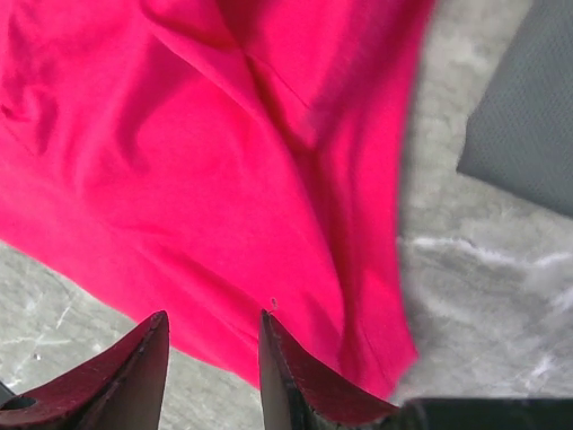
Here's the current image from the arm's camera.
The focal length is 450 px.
Q1. Starting from the middle of the photo, should the arm slide left or right to touch the fabric at (x=523, y=129)?
A1. right

Q2. Which way, left or right, is the wrong direction to pan the camera to centre the fabric at (x=523, y=129)?
A2. left

